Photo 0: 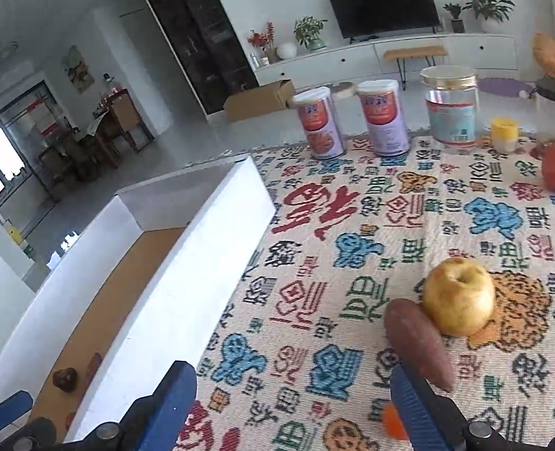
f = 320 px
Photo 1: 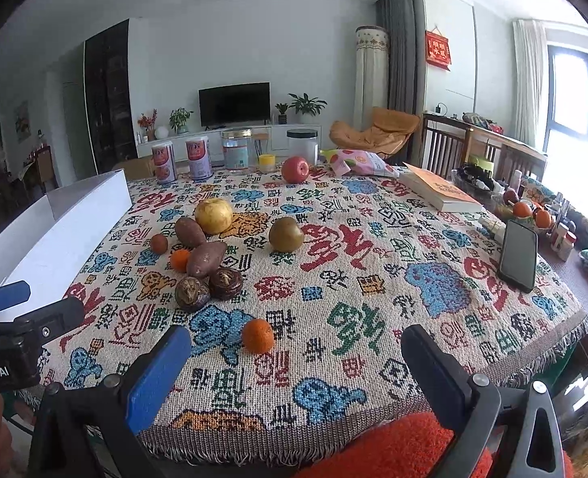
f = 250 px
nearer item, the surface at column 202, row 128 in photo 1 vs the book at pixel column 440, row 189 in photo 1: book at pixel column 440, row 189 in photo 1
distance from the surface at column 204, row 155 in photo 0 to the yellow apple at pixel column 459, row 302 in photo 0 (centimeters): 268.7
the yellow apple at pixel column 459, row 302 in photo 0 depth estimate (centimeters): 20.9
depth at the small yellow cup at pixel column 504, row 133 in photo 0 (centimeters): 39.0
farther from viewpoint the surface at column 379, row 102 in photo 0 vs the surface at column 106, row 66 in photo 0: surface at column 106, row 66 in photo 0
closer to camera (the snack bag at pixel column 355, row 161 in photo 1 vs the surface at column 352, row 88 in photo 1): snack bag at pixel column 355, row 161 in photo 1
